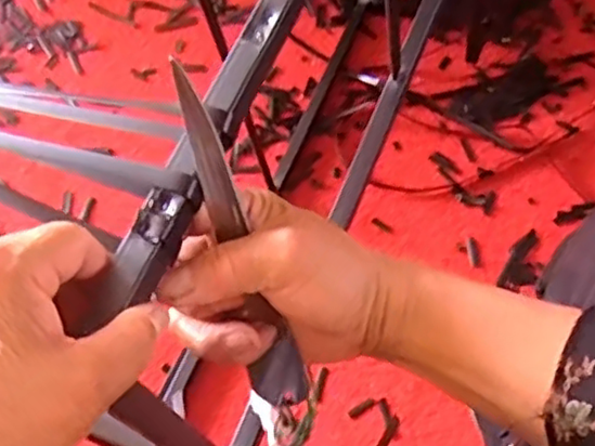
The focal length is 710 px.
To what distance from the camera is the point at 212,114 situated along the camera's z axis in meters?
0.300

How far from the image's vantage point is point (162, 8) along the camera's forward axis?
1.028 metres

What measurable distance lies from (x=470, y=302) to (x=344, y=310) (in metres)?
0.054

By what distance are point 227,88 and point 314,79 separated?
69.7 centimetres

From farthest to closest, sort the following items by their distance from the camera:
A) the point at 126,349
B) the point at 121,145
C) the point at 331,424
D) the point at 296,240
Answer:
1. the point at 121,145
2. the point at 331,424
3. the point at 296,240
4. the point at 126,349

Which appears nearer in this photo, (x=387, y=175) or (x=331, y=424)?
(x=331, y=424)

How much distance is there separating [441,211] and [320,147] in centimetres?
17.7

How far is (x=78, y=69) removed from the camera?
96.7cm

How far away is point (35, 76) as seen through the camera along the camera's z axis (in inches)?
37.87

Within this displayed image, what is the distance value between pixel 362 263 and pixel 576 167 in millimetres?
718

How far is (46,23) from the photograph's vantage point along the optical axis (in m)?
1.004

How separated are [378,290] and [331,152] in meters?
0.642

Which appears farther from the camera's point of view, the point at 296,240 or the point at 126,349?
the point at 296,240

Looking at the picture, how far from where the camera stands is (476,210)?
0.898 metres

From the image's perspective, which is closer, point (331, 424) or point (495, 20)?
point (331, 424)

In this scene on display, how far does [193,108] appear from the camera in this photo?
266 mm

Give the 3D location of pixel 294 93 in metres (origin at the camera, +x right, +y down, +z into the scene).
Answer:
(-0.004, -0.176, 0.968)

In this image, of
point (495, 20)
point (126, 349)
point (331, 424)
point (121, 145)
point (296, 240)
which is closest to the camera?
point (126, 349)

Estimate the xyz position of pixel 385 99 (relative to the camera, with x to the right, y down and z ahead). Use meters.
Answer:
(0.072, -0.101, 0.579)

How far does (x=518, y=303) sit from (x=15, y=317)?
0.644 feet

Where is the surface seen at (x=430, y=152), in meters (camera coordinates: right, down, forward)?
(0.176, -0.093, 0.934)

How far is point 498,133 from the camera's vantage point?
3.089 feet

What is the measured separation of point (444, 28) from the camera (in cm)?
102.7
